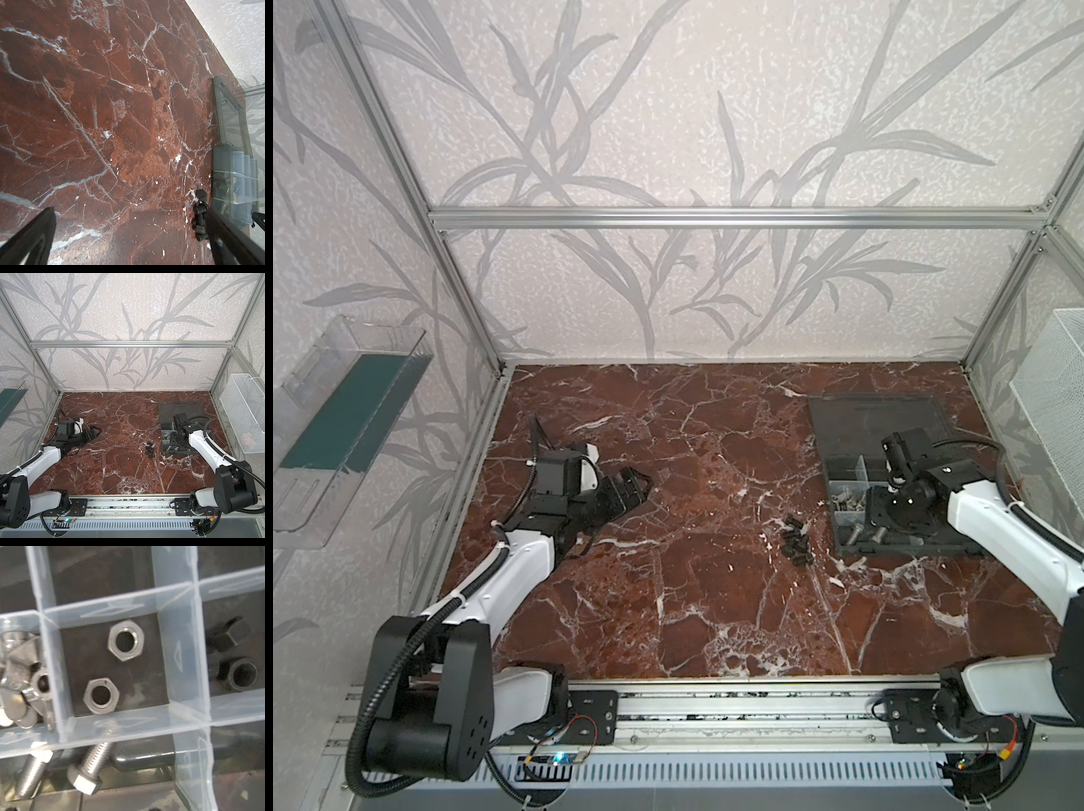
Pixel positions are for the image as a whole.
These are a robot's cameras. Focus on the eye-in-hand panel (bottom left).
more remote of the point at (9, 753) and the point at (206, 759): the point at (206, 759)
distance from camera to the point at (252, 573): 4.5 inches
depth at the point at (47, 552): 5.7 inches
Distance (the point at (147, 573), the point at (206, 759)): 4.7 inches
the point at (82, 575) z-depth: 6.0 inches
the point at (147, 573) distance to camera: 6.3 inches
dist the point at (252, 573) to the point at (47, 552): 4.8 inches
